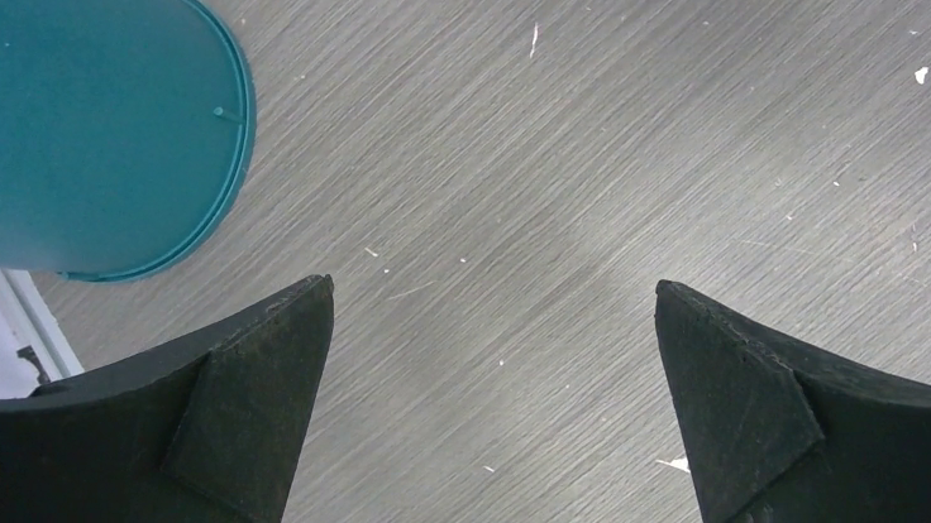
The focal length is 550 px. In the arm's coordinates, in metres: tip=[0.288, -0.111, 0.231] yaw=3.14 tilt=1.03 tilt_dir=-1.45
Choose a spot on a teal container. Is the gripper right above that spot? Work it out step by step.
Teal container: at (118, 119)
Going straight down, the gripper lands at: (563, 295)
Error right in the picture: about -0.244 m
Error up in the picture: about 0.100 m
Picture right, in the arm's axes = (cos(yaw), sin(yaw)) = (cos(3.14), sin(3.14)) = (-1.000, 0.002)
Picture up, in the arm's axes = (-sin(yaw), cos(yaw)) = (-0.002, -1.000)
Move = error right * picture right + error up * picture up = -0.244 * (-1.000, 0.002) + 0.100 * (-0.002, -1.000) = (0.244, -0.100) m
Target = tip + move = (0.288, -0.111) + (0.244, -0.100) = (0.532, -0.211) m
Length of the move = sqrt(0.244^2 + (-0.100)^2) = 0.264 m
Lined up (within 0.02 m)? 0.264 >= 0.02, so no
